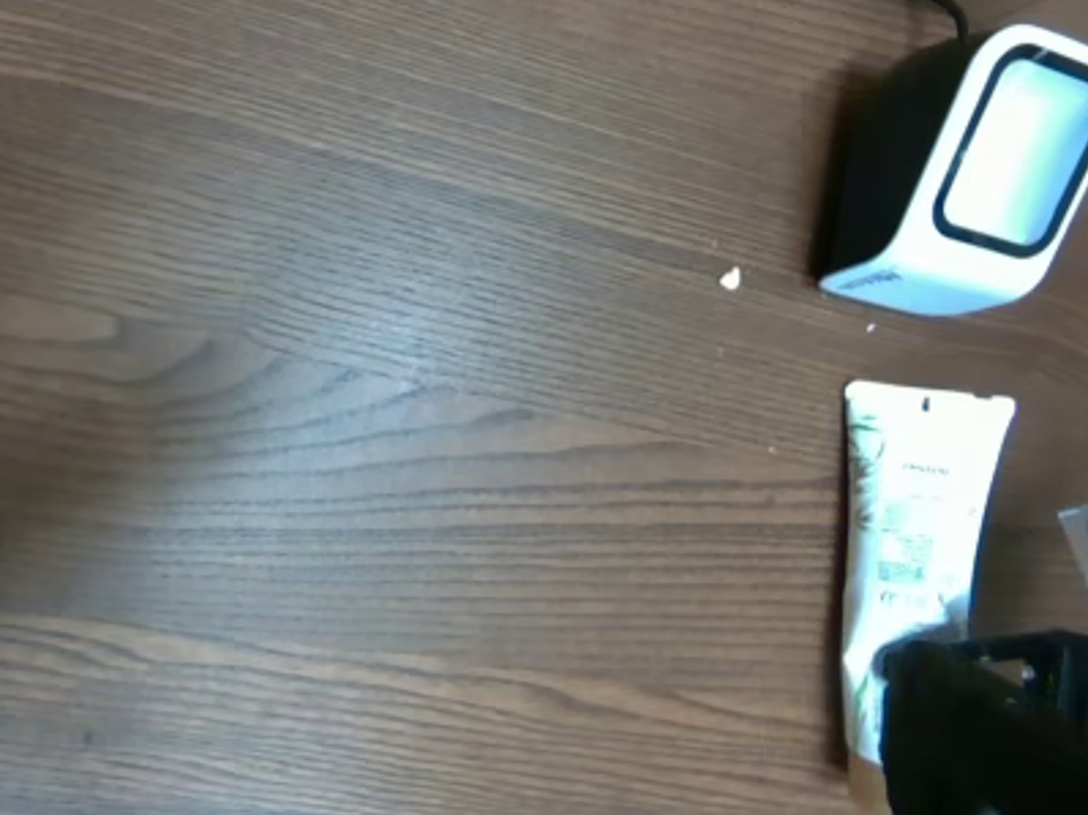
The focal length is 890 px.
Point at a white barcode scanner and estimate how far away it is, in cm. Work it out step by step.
Pixel: (993, 115)
Endpoints: (900, 308), (1034, 27)
Apparent size = √((1034 − 900)² + (308 − 27)²) = 311 px
True size ≈ 13.5 cm
Depth = focal length × true size ÷ apparent size = 890 × 13.5 ÷ 311 = 38.6 cm
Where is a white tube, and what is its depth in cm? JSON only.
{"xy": [920, 434], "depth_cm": 46.4}
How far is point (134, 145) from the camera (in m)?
0.36
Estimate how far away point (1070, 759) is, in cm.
6.9
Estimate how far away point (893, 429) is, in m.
0.46
